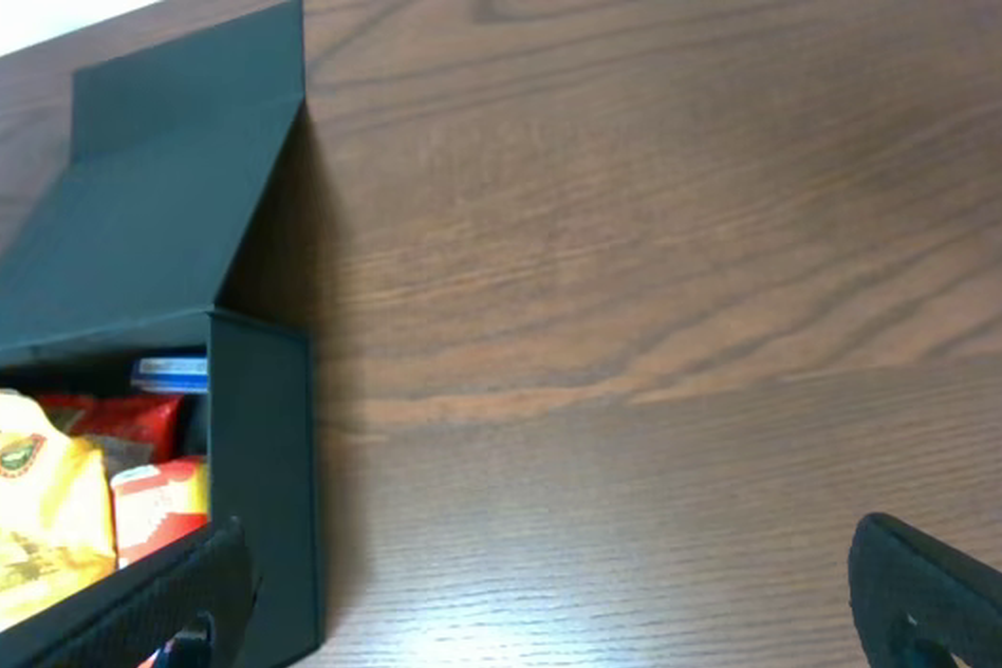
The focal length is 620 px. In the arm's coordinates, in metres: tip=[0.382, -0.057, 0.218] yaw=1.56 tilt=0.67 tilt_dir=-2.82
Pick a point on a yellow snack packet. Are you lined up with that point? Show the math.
Yellow snack packet: at (31, 522)
Going straight down, the gripper lands at: (657, 496)
Offset right in the picture ~ -0.316 m
Offset up in the picture ~ -0.016 m
Picture right, in the arm's axes = (cos(yaw), sin(yaw)) = (cos(1.56), sin(1.56)) = (0.011, 1.000)
Picture up, in the arm's axes = (-sin(yaw), cos(yaw)) = (-1.000, 0.011)
Move = offset right * picture right + offset up * picture up = -0.316 * (0.011, 1.000) + (-0.016) * (-1.000, 0.011) = (0.013, -0.316) m
Goal = tip + move = (0.382, -0.057) + (0.013, -0.316) = (0.395, -0.373) m
Distance to move = sqrt(0.013**2 + (-0.316)**2) = 0.316 m
Lined up (within 0.02 m)? 0.316 >= 0.02, so no
